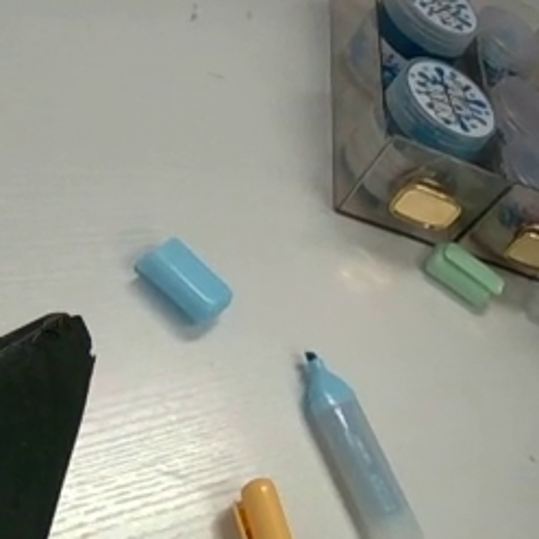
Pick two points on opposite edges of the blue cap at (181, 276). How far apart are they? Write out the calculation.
Real size ≈ 4.1 cm
Endpoints: (152, 250), (219, 311)
Size in the image = √((219 - 152)² + (311 - 250)²) = 91 px
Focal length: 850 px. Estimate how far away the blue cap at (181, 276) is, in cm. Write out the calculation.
Distance = focal length × real size / size in the image = 850 × 4.1 / 91 = 38.3 cm
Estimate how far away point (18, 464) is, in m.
0.123
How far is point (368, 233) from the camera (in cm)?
49.1
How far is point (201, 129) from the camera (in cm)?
47.1
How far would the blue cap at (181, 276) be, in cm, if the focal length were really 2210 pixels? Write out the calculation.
Distance = focal length × real size / size in the image = 2210 × 4.1 / 91 = 99.6 cm
